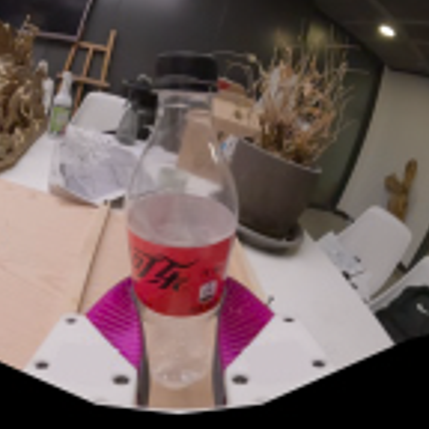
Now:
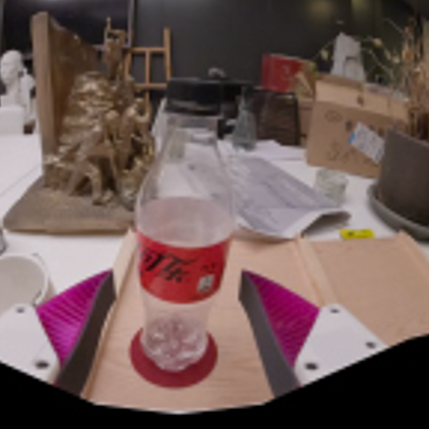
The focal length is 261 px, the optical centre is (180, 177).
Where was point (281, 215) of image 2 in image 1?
[101, 188]
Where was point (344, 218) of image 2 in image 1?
hidden
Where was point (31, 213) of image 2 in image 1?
out of view
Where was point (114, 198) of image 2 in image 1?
out of view
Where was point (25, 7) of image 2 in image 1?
out of view
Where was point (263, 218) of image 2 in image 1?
[85, 187]
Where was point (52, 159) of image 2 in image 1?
out of view
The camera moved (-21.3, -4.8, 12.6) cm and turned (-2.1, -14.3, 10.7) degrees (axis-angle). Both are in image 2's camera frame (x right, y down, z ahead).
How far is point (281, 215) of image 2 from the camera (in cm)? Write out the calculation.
In image 1: (101, 188)
Lens distortion: too large to triangulate
Depth by eye ≈ 45.9 cm
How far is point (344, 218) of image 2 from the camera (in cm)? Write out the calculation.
In image 1: hidden, so can't triangulate
Depth by eye ≈ 46.7 cm
